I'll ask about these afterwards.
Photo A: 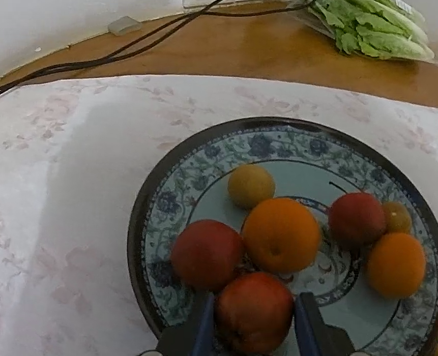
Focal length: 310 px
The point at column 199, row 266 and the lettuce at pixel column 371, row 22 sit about 0.396 metres from each other.
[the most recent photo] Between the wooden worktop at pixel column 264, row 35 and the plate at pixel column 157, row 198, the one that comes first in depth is the plate.
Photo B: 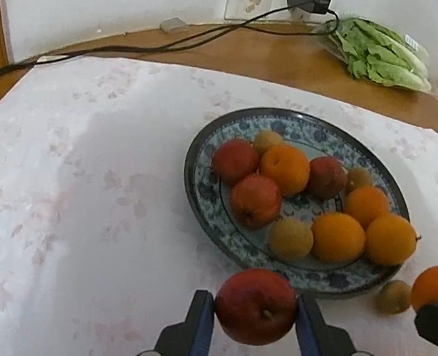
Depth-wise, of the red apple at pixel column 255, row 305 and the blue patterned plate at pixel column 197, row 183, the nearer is the red apple.
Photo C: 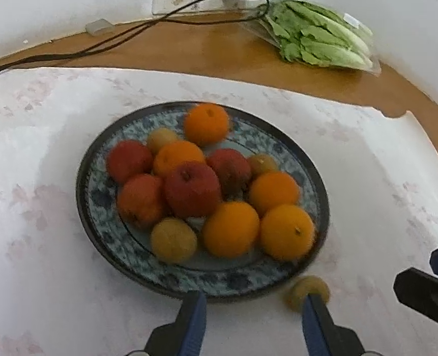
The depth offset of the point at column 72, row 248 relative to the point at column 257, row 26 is -0.269 metres.
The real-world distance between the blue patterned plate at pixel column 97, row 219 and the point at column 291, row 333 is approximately 0.136 metres.
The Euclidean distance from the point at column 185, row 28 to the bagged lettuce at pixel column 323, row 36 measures 0.213 metres.
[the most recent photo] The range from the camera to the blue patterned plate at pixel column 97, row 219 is 0.180 metres.
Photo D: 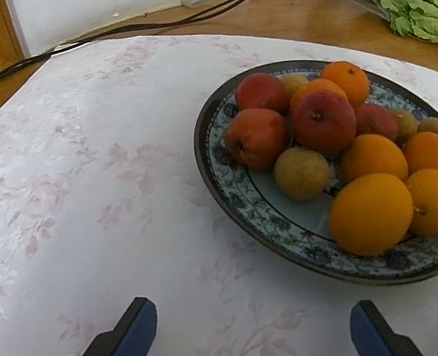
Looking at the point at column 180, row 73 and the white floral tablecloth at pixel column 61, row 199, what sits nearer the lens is the white floral tablecloth at pixel column 61, row 199.
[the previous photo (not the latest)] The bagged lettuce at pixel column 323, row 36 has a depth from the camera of 0.439 metres.
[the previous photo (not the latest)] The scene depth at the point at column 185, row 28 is 0.450 metres.
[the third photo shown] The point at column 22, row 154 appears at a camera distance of 0.219 metres.
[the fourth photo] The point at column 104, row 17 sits 0.359 metres from the camera.
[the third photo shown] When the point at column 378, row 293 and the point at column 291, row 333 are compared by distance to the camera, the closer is the point at column 291, row 333.
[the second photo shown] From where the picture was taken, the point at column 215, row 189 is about 0.213 metres away.
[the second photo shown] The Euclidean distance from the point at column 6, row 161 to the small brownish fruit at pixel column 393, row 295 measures 0.297 metres.
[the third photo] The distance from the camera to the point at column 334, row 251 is 0.214 metres.
